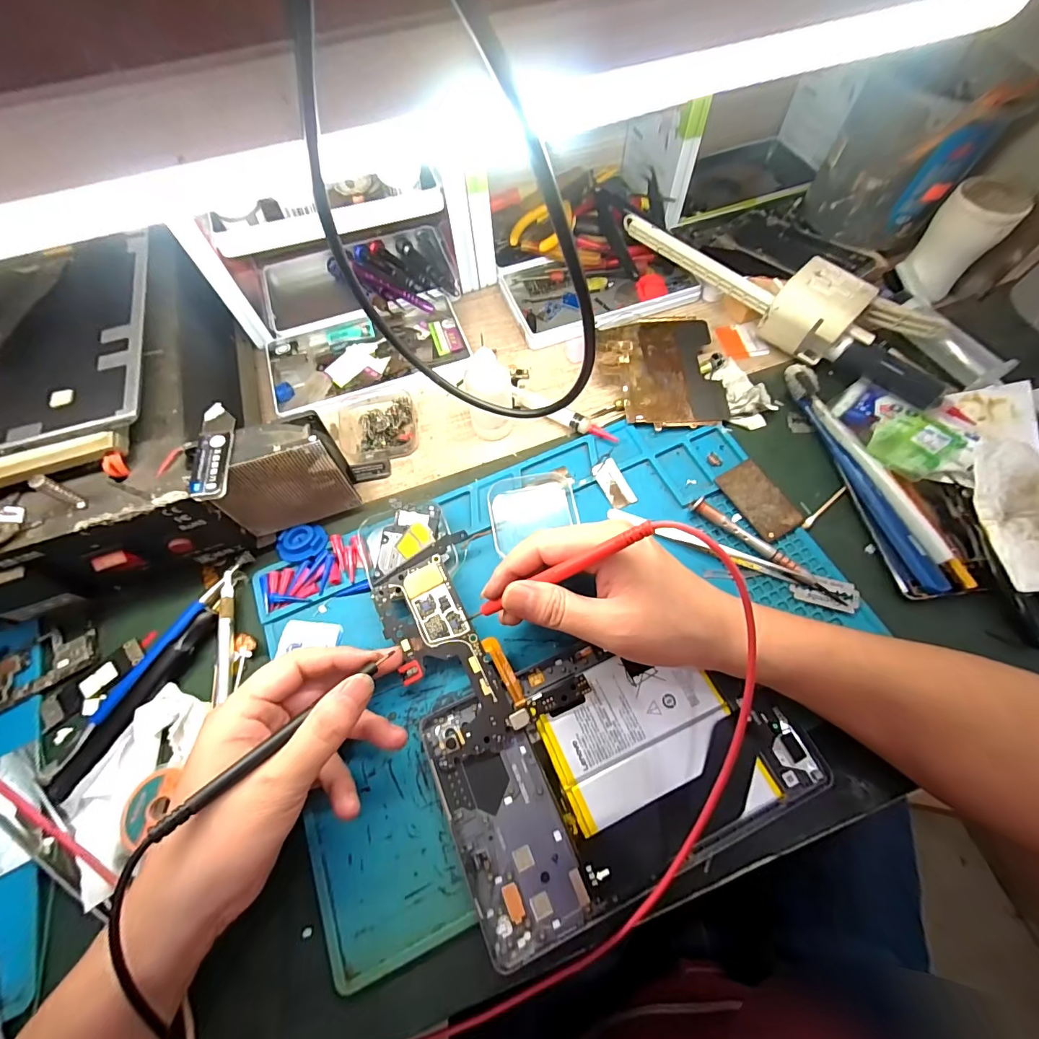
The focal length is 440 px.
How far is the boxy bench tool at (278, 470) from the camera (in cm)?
30.4
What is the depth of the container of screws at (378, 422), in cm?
36.9
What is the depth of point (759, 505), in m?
0.329
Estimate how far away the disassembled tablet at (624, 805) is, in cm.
25.9
